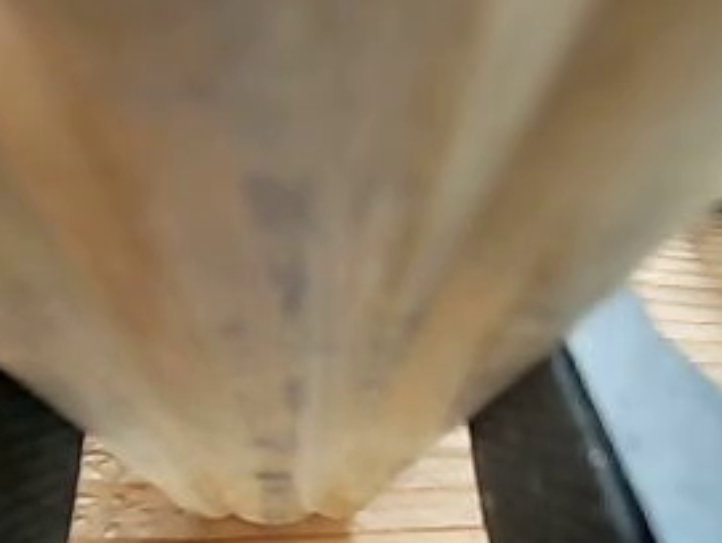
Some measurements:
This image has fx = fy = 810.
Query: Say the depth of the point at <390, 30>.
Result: Close to 3.8cm.
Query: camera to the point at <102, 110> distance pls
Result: Its depth is about 4.1cm.
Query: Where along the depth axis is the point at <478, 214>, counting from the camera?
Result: Around 5.2cm.
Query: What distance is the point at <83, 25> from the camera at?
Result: Roughly 3.6cm from the viewpoint.
